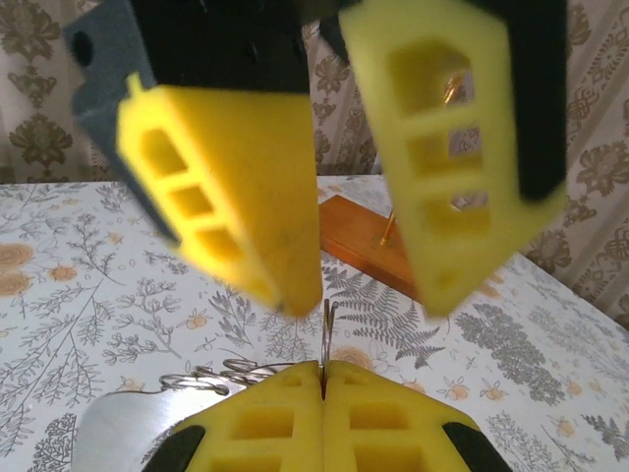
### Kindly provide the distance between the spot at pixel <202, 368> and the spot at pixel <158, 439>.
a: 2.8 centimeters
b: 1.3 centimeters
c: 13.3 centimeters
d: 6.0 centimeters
d

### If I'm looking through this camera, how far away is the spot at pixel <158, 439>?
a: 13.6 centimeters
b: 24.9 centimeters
b

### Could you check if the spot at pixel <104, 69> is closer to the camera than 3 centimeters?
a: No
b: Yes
a

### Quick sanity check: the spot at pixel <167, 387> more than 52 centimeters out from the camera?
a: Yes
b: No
b

